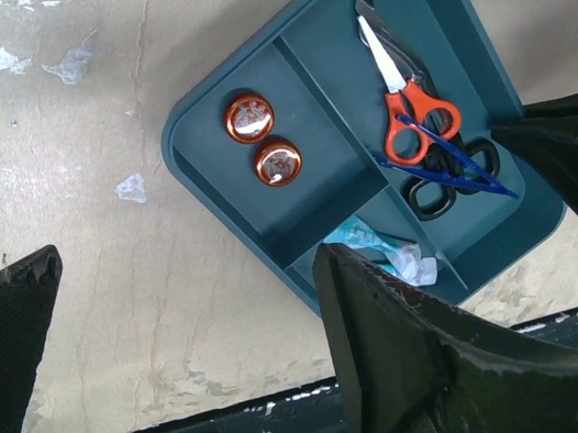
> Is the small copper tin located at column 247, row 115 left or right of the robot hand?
Hmm, right.
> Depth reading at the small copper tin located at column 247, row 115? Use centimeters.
Close to 23.6 cm.
